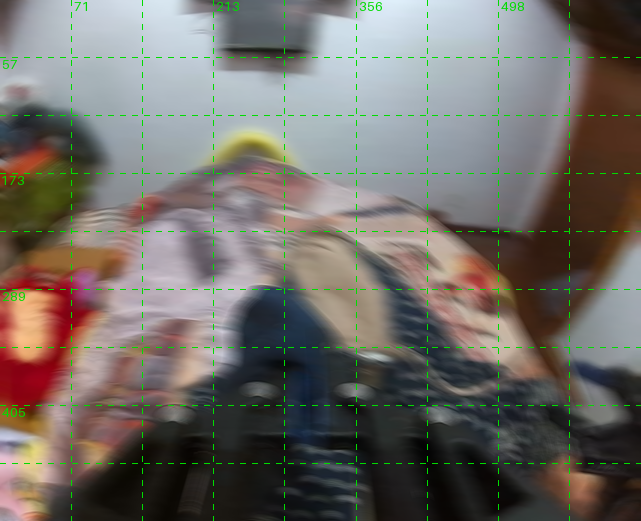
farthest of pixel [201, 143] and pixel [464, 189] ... Pixel [464, 189].
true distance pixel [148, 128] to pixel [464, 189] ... 1921mm.
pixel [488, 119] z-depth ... 1287mm.
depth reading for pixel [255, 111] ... 1151mm.
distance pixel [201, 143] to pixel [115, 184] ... 586mm.
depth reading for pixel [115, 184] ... 1194mm.
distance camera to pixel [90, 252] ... 544mm.
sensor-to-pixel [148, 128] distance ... 1065mm.
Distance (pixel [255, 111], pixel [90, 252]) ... 973mm.
